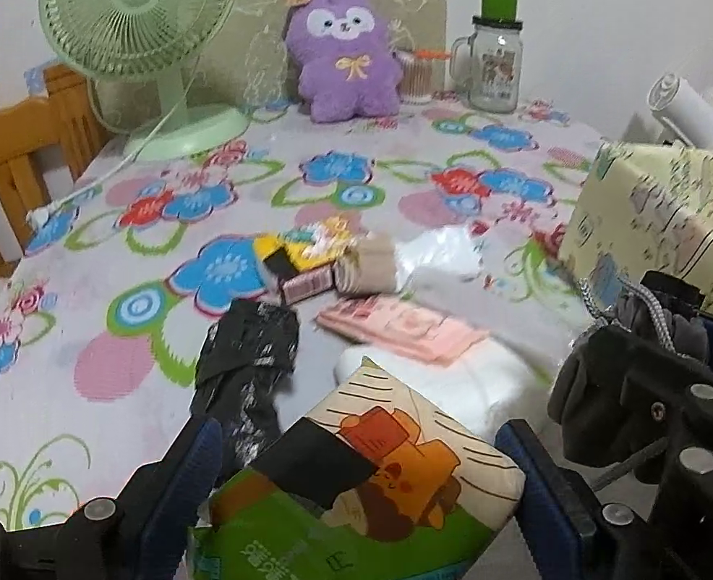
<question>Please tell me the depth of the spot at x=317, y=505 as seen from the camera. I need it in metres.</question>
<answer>0.087 m, roughly.</answer>
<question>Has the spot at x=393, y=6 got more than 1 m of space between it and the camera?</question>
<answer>Nope</answer>
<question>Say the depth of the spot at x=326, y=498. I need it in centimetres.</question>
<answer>8.8 cm from the camera.</answer>
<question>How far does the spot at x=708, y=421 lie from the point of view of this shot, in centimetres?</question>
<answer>Its depth is about 6.2 cm.</answer>
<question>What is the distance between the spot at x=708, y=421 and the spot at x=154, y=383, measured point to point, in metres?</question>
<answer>Best guess: 0.249 m.</answer>
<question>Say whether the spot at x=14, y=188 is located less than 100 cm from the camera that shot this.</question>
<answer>Yep</answer>
